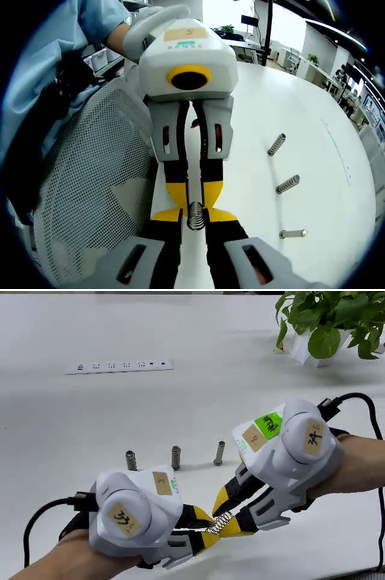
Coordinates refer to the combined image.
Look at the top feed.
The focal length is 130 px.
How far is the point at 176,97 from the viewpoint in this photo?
0.103 metres

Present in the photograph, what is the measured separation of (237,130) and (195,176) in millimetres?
141

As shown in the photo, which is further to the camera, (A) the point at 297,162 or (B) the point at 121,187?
(A) the point at 297,162

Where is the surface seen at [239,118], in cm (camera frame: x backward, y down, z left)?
(-29.1, -7.4, -10.8)

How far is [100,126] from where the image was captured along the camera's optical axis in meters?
0.163

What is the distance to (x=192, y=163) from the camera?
227 millimetres

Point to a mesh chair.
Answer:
[91, 181]

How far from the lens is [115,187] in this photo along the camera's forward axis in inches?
6.93

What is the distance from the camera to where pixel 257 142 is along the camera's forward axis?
0.821 ft

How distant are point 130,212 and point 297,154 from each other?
36.9 cm

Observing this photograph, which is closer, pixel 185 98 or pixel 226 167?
pixel 185 98

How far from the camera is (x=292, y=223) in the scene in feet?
0.487

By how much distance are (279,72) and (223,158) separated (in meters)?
0.791

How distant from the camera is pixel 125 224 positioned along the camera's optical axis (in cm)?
16.2

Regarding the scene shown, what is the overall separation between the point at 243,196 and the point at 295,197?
0.381 ft

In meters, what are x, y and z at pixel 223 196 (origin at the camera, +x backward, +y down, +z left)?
(-0.192, 0.077, -0.046)

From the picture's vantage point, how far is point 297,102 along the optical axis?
353 millimetres
